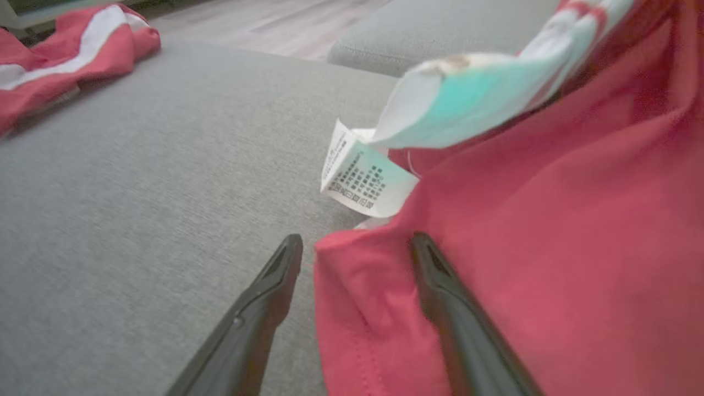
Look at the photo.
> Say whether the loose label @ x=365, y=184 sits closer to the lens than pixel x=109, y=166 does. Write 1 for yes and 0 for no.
1
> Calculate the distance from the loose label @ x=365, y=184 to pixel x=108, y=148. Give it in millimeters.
approx. 192 millimeters
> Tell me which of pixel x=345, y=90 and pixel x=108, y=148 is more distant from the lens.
pixel x=345, y=90
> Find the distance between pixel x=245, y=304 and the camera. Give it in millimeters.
approx. 75 millimeters
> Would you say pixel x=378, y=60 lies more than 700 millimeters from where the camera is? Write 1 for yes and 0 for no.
0
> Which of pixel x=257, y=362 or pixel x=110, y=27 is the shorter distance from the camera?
pixel x=257, y=362
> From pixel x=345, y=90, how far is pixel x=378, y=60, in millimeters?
approx. 243 millimeters
